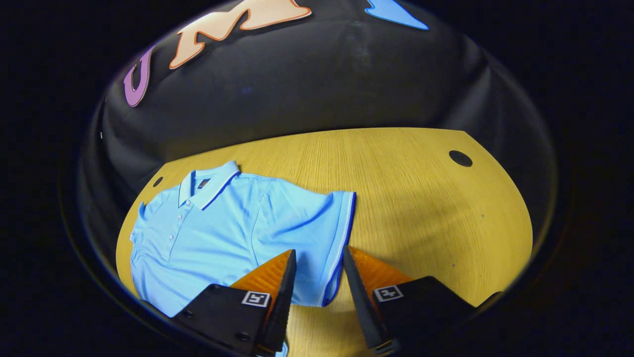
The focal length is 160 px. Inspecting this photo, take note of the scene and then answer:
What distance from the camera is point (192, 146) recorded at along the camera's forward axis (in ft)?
1.227

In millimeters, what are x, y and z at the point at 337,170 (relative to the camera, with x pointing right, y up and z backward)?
(32, 22, -241)

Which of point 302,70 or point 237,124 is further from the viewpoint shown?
point 237,124

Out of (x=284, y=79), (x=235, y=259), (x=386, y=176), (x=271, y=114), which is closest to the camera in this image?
(x=235, y=259)

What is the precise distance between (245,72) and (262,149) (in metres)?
0.212

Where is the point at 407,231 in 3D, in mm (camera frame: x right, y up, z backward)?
(103, -62, -150)

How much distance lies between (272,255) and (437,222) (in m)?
0.202

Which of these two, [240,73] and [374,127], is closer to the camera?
[240,73]

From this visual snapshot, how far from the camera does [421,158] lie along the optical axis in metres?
0.238

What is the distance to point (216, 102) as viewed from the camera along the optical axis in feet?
0.909

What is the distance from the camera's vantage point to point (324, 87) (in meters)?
0.273

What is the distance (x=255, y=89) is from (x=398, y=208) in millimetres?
367

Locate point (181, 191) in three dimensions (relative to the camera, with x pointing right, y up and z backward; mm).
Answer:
(-308, -22, -259)

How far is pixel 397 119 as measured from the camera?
0.327 metres

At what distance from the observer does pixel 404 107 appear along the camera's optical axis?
0.298 metres

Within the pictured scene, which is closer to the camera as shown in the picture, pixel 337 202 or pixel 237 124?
pixel 337 202

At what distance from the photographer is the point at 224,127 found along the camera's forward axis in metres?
0.340

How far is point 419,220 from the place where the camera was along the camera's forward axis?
0.513ft

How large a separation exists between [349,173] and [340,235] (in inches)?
4.34

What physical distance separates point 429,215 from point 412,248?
0.055 m

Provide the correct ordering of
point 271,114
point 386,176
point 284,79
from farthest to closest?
point 271,114, point 284,79, point 386,176

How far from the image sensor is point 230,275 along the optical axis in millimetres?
128

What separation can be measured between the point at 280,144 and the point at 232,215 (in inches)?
8.06
